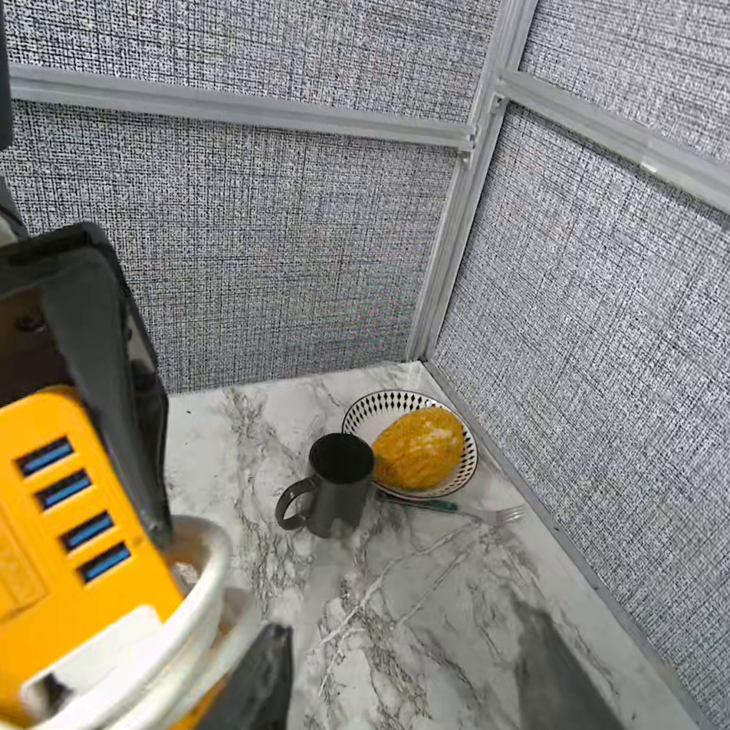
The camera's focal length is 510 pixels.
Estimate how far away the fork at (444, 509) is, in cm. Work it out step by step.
Real span ≈ 18.6 cm
Edge pixels: (399, 505), (524, 517)
Span in the image = √((524 - 399)² + (517 - 505)²) = 126 px
Depth = focal length × real span / span in the image = 510 × 18.6 / 126 = 75.3 cm
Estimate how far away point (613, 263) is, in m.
0.68
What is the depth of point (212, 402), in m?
0.78
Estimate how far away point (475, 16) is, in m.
0.73
